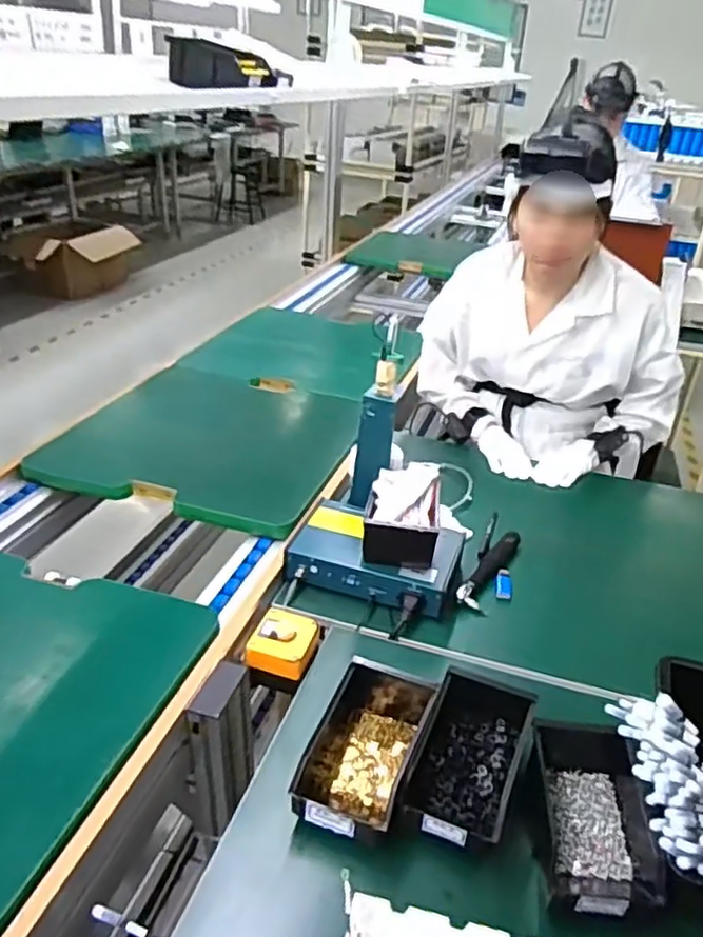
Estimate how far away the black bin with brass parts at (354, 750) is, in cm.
75.8
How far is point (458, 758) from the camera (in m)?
0.717
